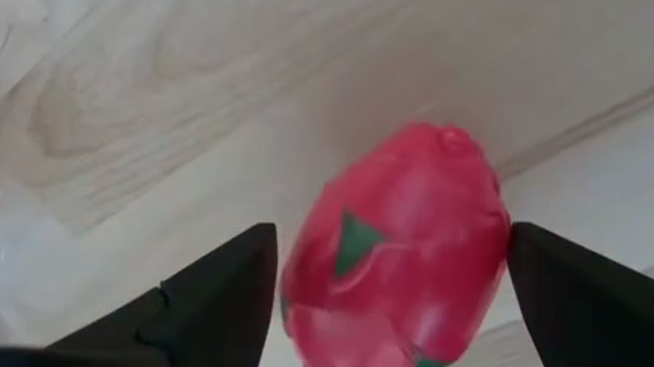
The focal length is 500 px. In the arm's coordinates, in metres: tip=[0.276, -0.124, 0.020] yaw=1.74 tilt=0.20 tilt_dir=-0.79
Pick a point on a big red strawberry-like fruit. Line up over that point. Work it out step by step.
Big red strawberry-like fruit: at (394, 271)
Going straight down, the gripper lands at: (396, 248)
Gap right in the image ≈ 0.001 m
Gap up in the image ≈ 0.003 m
Image right, in the arm's axes = (cos(yaw), sin(yaw)) = (cos(1.74), sin(1.74)) = (-0.168, 0.986)
Image up, in the arm's axes = (-sin(yaw), cos(yaw)) = (-0.986, -0.168)
Move = gap right × image right + gap up × image up = 0.001 × (-0.168, 0.986) + 0.003 × (-0.986, -0.168) = (-0.003, 0.000) m
Goal = tip + move = (0.276, -0.124) + (-0.003, 0.000) = (0.273, -0.124) m
Length of the move = √((-0.003)² + 0.000²) = 0.003 m
Lined up already (within 0.02 m)? 0.003 < 0.02, so yes
